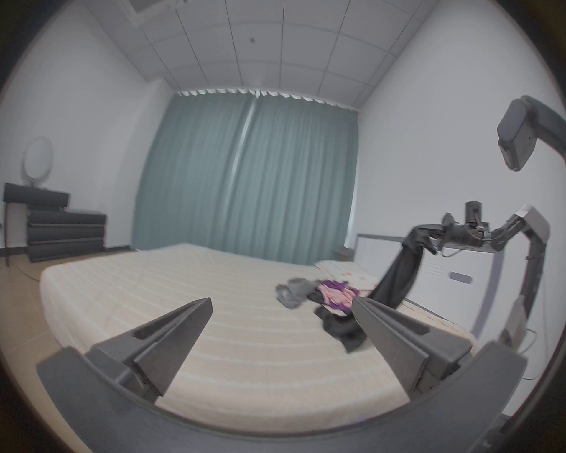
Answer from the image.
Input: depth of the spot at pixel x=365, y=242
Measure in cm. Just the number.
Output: 152.6
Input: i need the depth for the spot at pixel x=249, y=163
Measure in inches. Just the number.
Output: 76.9
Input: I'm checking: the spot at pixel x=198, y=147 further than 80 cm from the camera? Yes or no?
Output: Yes
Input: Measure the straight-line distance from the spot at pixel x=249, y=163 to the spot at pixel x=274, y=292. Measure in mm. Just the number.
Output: 1709
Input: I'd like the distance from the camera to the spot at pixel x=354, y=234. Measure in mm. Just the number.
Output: 1864
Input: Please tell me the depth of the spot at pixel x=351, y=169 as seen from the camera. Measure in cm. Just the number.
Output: 203.5
